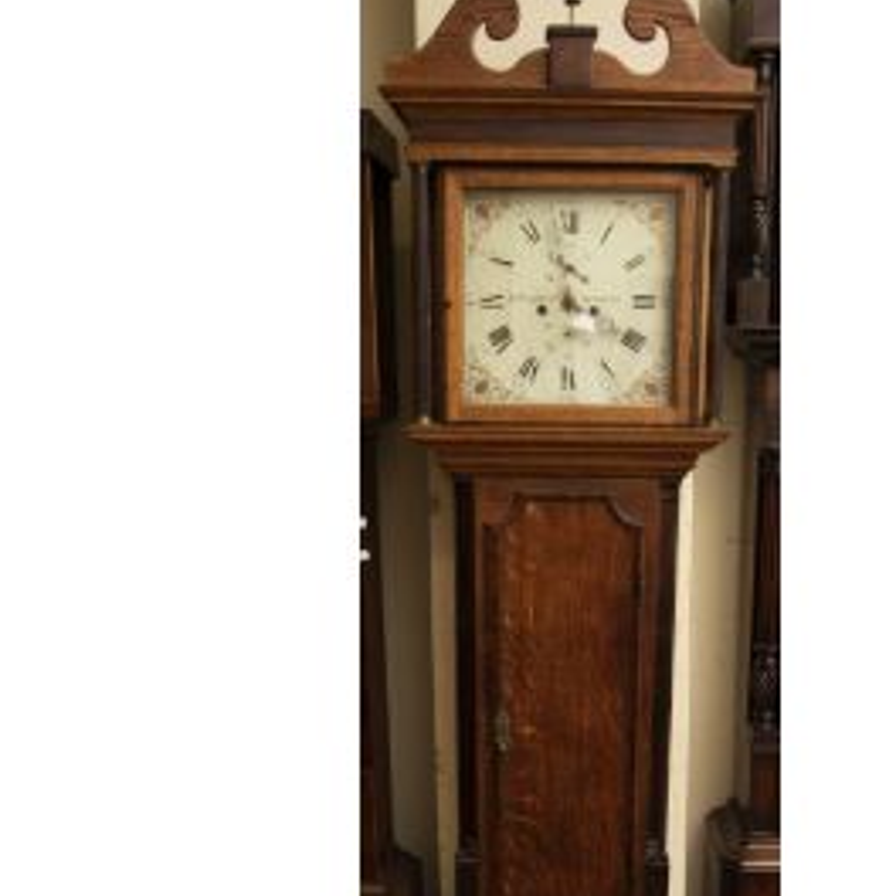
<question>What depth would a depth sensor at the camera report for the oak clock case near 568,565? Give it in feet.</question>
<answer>About 10.1 feet.</answer>
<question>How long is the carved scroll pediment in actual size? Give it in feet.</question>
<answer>About 1.9 feet.</answer>
